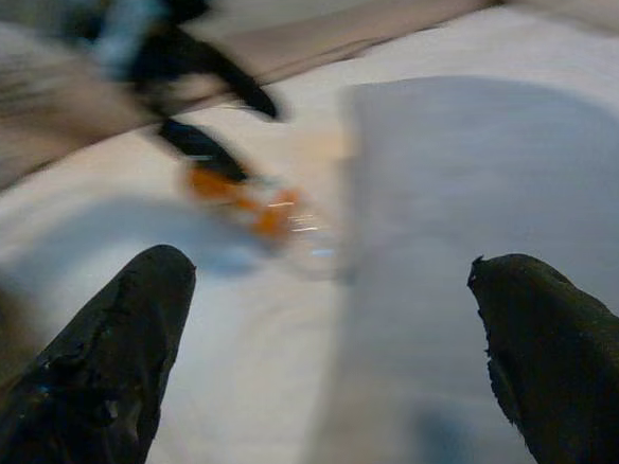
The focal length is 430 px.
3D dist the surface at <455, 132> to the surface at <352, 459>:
19.7 cm
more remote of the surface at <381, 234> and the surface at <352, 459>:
the surface at <381, 234>
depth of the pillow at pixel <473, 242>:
20.0 cm
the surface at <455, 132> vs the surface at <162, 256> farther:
the surface at <455, 132>
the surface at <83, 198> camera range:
42.2 cm
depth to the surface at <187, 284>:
9.7 cm
